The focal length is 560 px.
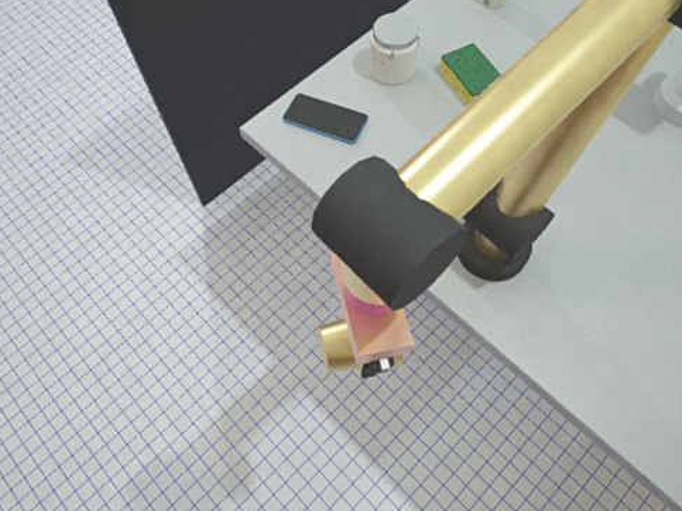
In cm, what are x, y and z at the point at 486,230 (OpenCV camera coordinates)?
(20.0, -3.4, 77.1)

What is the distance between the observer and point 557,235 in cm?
89.1

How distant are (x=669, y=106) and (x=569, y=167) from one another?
430mm

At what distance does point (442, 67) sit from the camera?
3.384 ft

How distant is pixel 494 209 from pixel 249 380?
937 millimetres

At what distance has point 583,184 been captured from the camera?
0.93 meters

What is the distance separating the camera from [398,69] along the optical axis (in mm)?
1000

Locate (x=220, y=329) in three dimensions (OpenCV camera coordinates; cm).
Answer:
(-33.3, 20.5, 153.8)

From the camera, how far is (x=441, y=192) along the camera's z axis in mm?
419

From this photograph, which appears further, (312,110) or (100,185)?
(100,185)

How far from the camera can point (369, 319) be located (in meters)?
0.54

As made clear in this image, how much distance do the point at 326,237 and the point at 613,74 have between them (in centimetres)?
36.7

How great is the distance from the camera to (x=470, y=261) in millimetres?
837

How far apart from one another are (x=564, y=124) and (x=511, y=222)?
15.3 cm

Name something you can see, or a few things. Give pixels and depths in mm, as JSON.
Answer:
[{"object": "sponge", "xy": [468, 71], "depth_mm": 1001}, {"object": "jar", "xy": [394, 48], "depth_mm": 959}, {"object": "phone", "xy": [325, 119], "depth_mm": 994}]

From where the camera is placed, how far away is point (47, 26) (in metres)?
2.09
